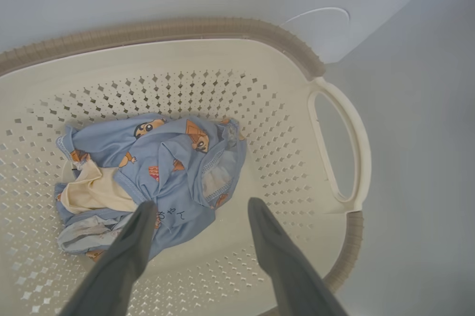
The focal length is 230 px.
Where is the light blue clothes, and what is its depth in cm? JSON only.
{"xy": [161, 161], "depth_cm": 24.5}
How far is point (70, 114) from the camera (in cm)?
21.8
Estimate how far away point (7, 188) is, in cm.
18.3
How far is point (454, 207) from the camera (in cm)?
36.8
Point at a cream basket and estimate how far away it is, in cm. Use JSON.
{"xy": [190, 81], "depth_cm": 23.4}
